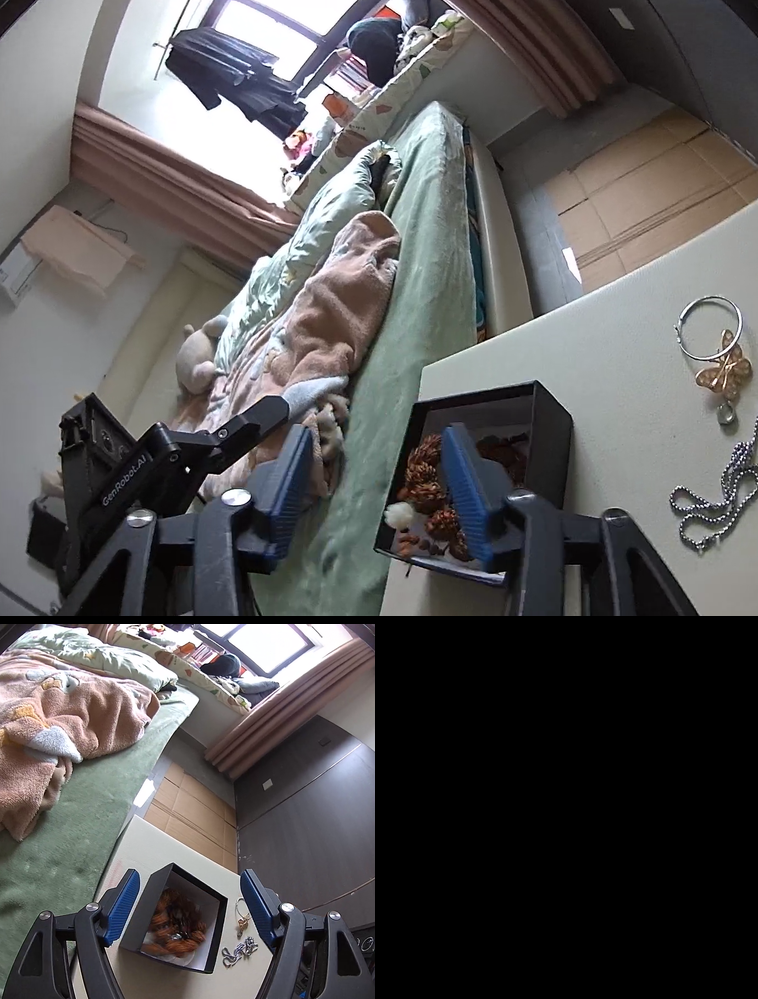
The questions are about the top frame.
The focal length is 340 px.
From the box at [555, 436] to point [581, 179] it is 112.1 cm.
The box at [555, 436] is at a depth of 16.7 cm.
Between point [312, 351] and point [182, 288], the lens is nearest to point [312, 351].
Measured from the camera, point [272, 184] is 211.1 cm away.
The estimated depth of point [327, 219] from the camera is 84.1 cm.
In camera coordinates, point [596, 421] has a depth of 17.5 cm.
